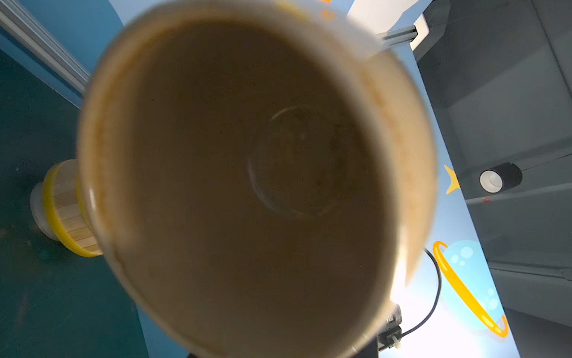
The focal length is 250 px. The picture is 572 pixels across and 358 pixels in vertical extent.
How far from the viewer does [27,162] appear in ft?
1.17

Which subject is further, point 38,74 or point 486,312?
point 486,312

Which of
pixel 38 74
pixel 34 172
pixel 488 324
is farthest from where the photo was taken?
pixel 488 324

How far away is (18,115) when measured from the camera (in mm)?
368

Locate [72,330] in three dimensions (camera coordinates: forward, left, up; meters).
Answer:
(0.341, 0.329, -0.218)

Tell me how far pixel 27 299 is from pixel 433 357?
2.967 ft

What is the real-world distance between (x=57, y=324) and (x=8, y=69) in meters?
0.38

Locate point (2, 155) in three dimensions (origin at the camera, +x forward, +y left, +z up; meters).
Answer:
(0.316, 0.395, 0.032)

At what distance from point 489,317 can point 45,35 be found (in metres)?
1.15

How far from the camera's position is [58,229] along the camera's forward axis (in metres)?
0.34

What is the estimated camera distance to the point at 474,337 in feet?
2.35

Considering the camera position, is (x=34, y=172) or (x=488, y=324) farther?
(x=488, y=324)

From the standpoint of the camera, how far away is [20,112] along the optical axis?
0.37 metres

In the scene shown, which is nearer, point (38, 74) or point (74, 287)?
point (74, 287)

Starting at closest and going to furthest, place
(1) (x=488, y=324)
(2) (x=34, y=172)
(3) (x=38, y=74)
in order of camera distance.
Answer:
(2) (x=34, y=172)
(3) (x=38, y=74)
(1) (x=488, y=324)

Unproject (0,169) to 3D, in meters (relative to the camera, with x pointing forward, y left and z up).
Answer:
(0.308, 0.390, 0.014)

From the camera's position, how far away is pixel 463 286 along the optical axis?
0.73 metres

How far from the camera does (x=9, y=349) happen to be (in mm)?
247

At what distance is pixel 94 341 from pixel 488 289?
3.151 ft

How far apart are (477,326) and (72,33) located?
1.14 m

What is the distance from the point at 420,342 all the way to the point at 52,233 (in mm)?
876

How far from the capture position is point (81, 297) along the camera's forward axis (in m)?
0.38

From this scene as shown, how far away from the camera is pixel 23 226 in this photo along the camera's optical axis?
0.32 m
